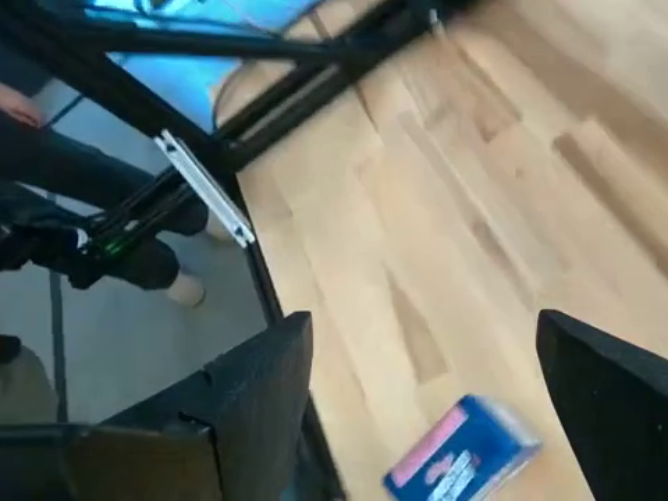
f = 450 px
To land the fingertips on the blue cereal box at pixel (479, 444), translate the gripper 4cm to the right, 13cm down and 9cm forward.
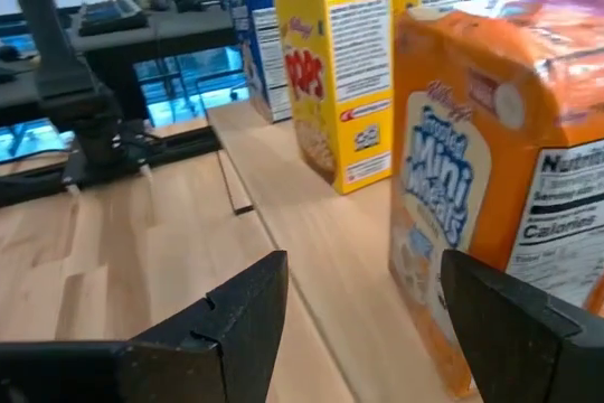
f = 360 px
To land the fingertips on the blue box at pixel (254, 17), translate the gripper 8cm to the left, 9cm up and 24cm forward.
